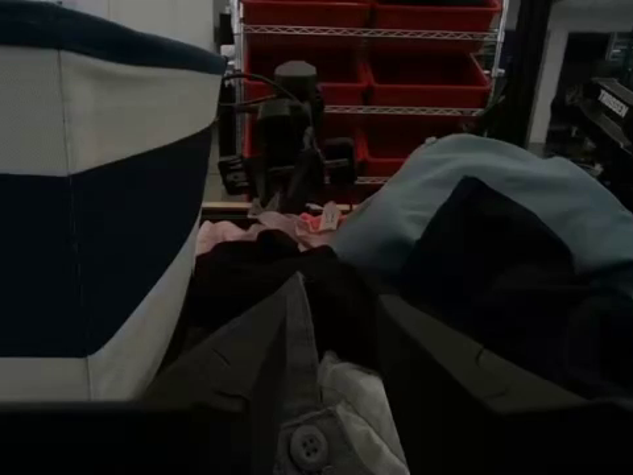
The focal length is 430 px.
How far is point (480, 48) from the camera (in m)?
2.095
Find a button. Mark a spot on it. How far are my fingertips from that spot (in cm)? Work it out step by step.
Where the fingertips would meet: at (337, 316), depth ≈ 11.0 cm
Button: at (310, 446), depth ≈ 18.0 cm
Forward = object depth - fingertip depth = 18.0 - 11.0 = 7.0 cm
Right of the fingertips ≈ -0.5 cm
Down from the fingertips ≈ 6.8 cm
Total distance = sqrt(forward^2 + right^2 + down^2) = sqrt(7.0^2 + (-0.5)^2 + 6.8^2) = 9.8 cm
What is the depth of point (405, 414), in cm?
8.8
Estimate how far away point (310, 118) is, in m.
0.586
